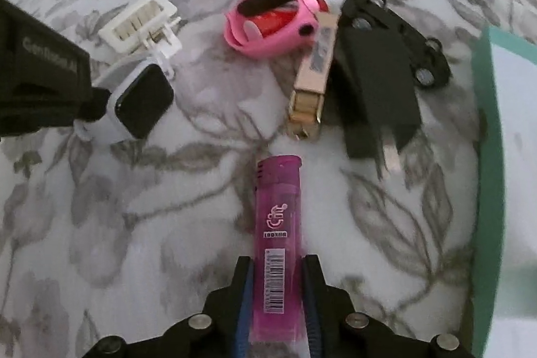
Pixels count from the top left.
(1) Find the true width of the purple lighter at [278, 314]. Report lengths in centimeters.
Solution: Around 1.9 cm across.
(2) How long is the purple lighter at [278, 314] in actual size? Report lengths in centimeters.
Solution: I'd guess 8.0 cm.
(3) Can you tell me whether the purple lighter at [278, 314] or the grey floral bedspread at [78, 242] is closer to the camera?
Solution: I'd say the purple lighter.
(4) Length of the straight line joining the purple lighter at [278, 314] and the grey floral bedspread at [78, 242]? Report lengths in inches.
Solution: The distance is about 4.6 in.
